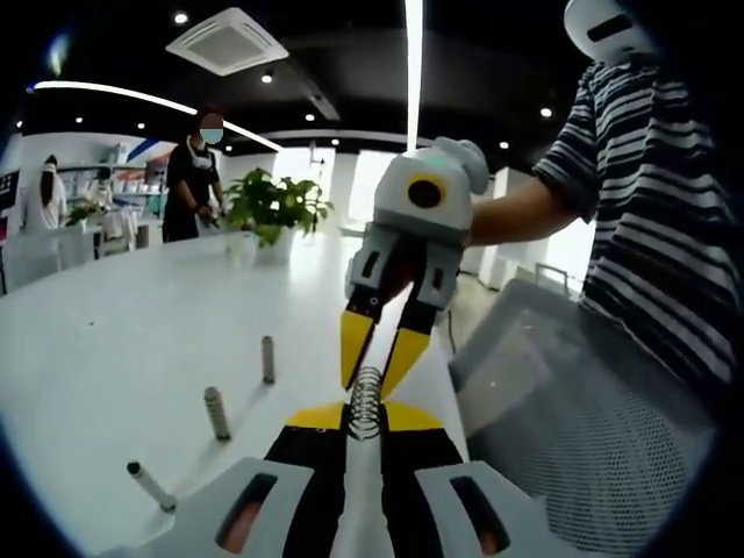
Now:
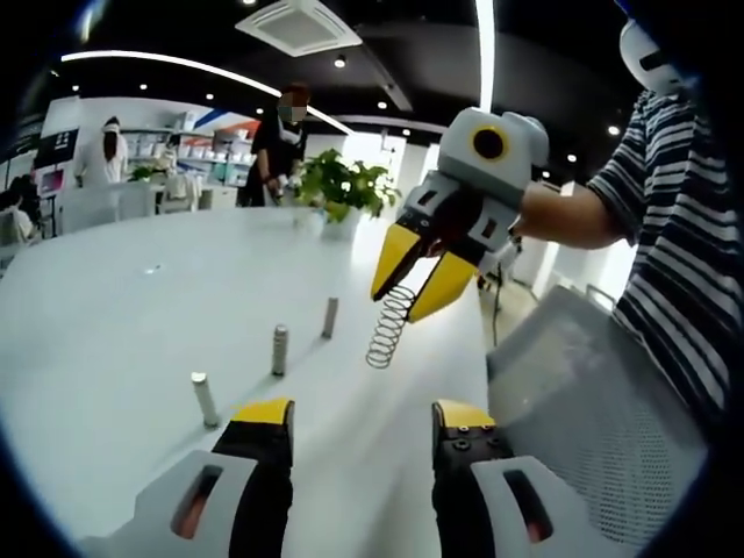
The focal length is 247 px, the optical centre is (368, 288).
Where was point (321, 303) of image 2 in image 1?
[257, 345]
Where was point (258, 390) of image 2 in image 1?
[205, 459]
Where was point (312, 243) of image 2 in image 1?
[246, 272]
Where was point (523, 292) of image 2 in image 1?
[470, 281]
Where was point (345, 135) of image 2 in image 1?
[275, 152]
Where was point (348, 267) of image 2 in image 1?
[285, 293]
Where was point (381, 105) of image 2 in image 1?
[309, 117]
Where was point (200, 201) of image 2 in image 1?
[137, 238]
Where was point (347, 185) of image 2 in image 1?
[276, 204]
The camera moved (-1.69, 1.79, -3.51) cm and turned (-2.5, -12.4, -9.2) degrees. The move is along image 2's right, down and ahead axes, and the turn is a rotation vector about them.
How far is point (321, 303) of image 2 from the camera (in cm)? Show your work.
Match in image 1: (257, 345)
Lens distortion: too large to triangulate
Depth ≈ 39.5 cm
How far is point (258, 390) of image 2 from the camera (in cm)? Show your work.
Match in image 1: (205, 459)
Lens distortion: too large to triangulate
Depth ≈ 20.3 cm
